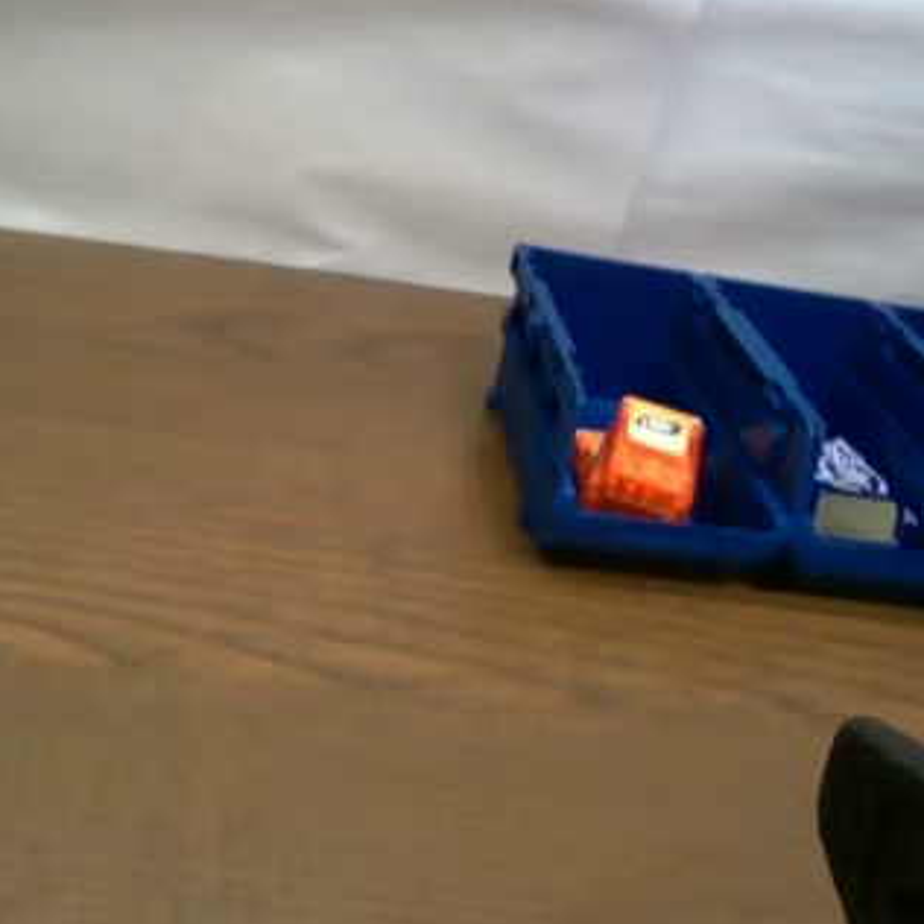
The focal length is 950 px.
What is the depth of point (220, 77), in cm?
54.6
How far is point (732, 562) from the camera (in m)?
0.39
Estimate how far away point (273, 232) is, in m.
0.60
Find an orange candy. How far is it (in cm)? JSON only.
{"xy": [641, 481], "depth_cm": 38.5}
